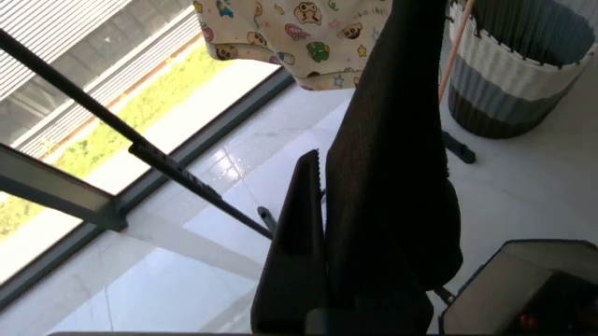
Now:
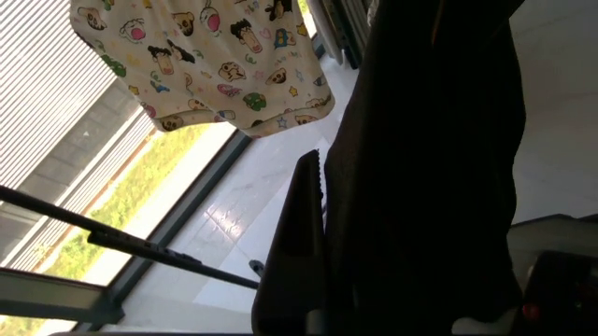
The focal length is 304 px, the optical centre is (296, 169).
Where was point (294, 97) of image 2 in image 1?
[361, 57]
